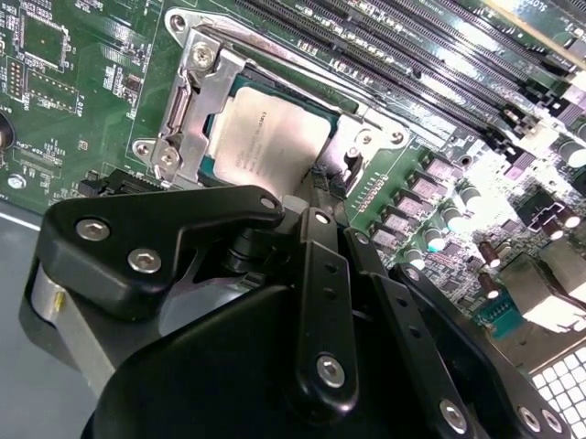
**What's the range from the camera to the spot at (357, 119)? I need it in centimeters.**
13.8 cm.

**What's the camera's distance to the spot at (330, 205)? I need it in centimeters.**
I'd estimate 13.1 cm.

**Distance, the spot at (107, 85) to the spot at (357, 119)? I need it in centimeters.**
About 10.0 cm apart.

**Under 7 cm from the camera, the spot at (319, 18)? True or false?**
false

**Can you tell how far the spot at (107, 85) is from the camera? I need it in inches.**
I'd say 5.7 in.

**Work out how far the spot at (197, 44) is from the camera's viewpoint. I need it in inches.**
5.1 in, roughly.

